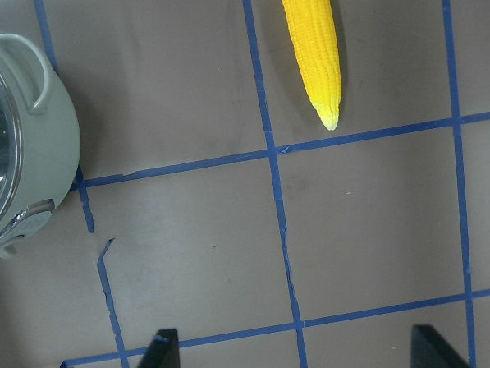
What left-right shift would put the TCP in line with the pot at x=38, y=125? Round it.
9 inches left.
I'm teleoperating. How do I nudge the gripper in its own frame to get to the corn at x=309, y=16? Round it.
1 inch right, then 9 inches up, then 11 inches forward.
Still short of the pot at x=38, y=125 after the jaws advance 6 inches straight ahead?
Yes.
